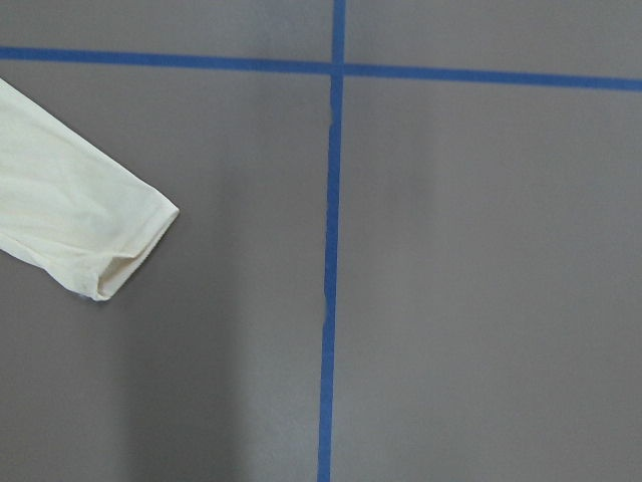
In this picture, how far from the camera is the spot at pixel (594, 137)?
1) 187 millimetres
2) 387 millimetres
3) 800 millimetres
4) 90 millimetres
=> 2
Not the pixel distance, the real one: how far is the spot at pixel (594, 137) from the spot at pixel (270, 195)?
1) 149 millimetres
2) 274 millimetres
3) 929 millimetres
4) 505 millimetres
=> 2
What is the distance between the camera and the spot at pixel (452, 61)?
1) 654 millimetres
2) 382 millimetres
=> 2
Could you tell me how far apart the spot at pixel (145, 282) and the spot at pixel (52, 320) really are?
1) 47 millimetres
2) 129 millimetres
3) 214 millimetres
4) 78 millimetres
=> 4
I want to know how far the spot at pixel (270, 195) is from the camera.
1) 171 millimetres
2) 373 millimetres
=> 2
For this image, determine the depth of the spot at pixel (52, 320).
1) 648 millimetres
2) 364 millimetres
3) 204 millimetres
4) 1156 millimetres
=> 2
